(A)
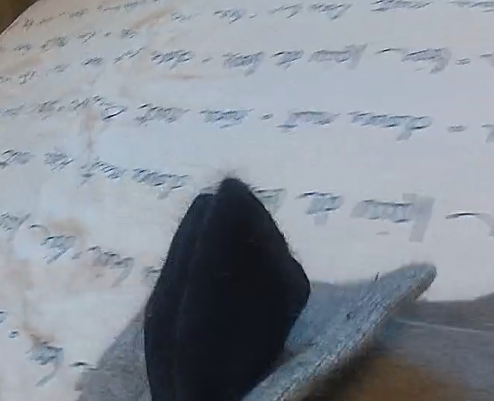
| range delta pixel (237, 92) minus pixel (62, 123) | -3 inches |
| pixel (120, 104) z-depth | 18 inches |
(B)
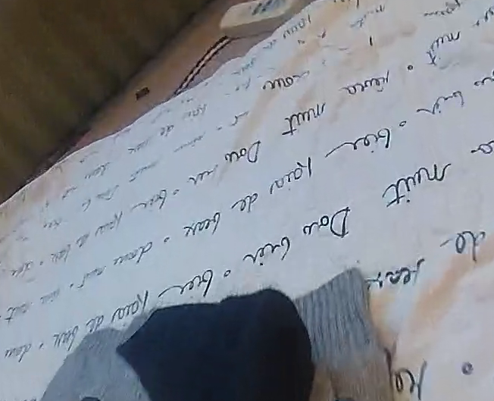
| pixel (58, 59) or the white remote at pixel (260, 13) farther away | Pixel (58, 59) |
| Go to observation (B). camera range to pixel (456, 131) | 12 inches |
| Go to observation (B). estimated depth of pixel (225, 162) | 19 inches |
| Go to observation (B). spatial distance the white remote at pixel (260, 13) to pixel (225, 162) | 18 inches |
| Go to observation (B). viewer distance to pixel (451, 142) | 12 inches |
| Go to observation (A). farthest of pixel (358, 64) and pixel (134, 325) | Pixel (358, 64) |
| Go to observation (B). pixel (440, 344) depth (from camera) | 8 inches |
